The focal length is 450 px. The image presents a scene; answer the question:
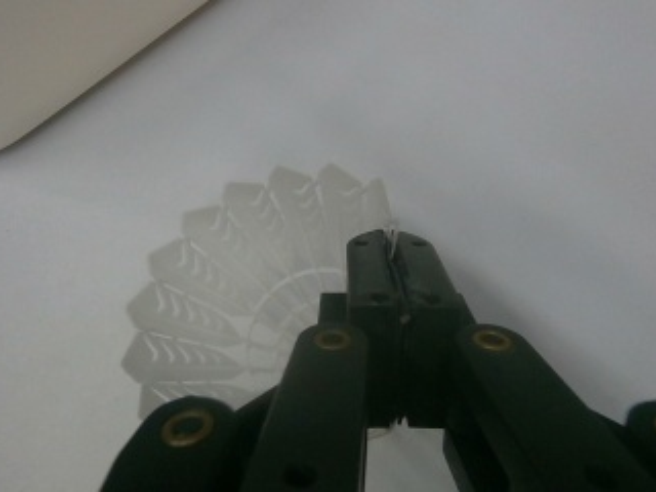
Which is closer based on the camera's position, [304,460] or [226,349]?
[304,460]

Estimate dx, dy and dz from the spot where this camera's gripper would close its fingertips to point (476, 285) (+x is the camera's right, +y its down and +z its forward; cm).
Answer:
(4.5, 0.7, 5.6)

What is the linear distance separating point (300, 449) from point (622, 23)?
0.253 metres

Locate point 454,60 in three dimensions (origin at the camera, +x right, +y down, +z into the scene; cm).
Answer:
(6.1, -8.9, 21.2)

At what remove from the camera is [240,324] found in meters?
0.169

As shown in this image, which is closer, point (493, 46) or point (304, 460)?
point (304, 460)

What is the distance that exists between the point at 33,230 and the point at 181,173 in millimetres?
67

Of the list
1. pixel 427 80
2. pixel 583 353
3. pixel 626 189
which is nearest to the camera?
pixel 583 353

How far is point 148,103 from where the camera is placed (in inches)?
8.50

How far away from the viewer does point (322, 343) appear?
0.075m

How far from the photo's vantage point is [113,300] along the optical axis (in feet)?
0.585

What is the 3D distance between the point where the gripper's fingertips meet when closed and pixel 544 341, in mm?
85

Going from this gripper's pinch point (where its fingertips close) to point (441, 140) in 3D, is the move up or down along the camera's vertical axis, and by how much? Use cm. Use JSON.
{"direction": "up", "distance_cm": 5.5}

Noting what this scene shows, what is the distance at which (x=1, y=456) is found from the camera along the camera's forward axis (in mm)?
161

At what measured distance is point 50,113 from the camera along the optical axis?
206 millimetres

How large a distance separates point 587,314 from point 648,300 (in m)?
0.024

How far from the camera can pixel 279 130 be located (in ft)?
0.671

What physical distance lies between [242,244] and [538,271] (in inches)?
4.58

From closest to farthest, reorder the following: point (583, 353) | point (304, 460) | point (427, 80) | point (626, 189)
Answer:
point (304, 460), point (583, 353), point (626, 189), point (427, 80)

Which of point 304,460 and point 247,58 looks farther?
point 247,58

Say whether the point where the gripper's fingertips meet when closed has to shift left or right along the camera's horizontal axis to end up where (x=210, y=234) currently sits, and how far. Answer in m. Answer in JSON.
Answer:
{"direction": "left", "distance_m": 0.061}

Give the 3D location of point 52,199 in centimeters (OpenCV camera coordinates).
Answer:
(-12.2, -2.0, 19.9)

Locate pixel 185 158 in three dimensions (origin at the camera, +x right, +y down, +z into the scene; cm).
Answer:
(-6.4, -3.9, 20.2)

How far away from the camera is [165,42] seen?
230 mm

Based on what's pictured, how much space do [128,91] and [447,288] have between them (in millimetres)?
199

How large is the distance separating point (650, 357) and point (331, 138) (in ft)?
0.494

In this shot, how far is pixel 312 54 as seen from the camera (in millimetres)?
220
